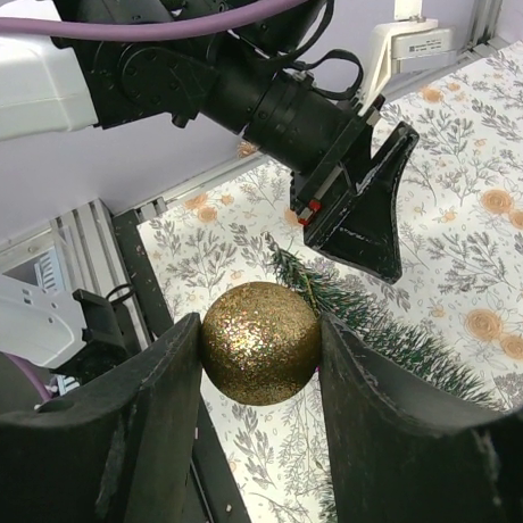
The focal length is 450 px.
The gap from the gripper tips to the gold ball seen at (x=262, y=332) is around 1.7 centimetres.
